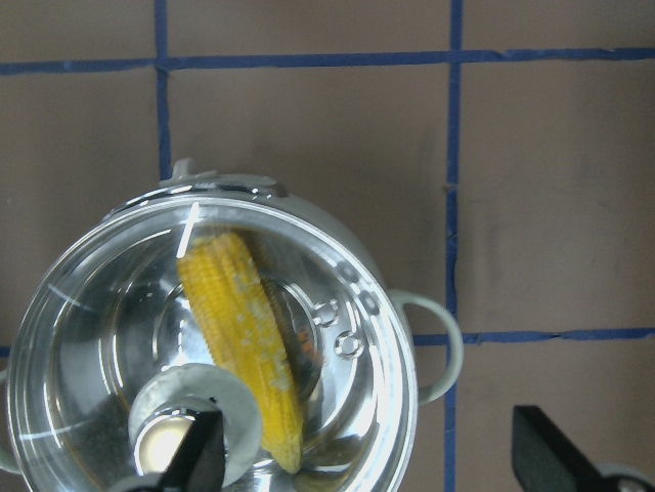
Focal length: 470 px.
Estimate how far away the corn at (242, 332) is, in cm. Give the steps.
True size ≈ 17.9 cm
Opposite edges: (203, 239), (299, 464)
Apparent size = √((299 − 203)² + (464 − 239)²) = 245 px
Depth = focal length × true size ÷ apparent size = 470 × 17.9 ÷ 245 = 34.3 cm
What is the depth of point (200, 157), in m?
0.40
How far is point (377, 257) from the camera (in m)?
0.41
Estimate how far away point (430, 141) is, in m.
0.40
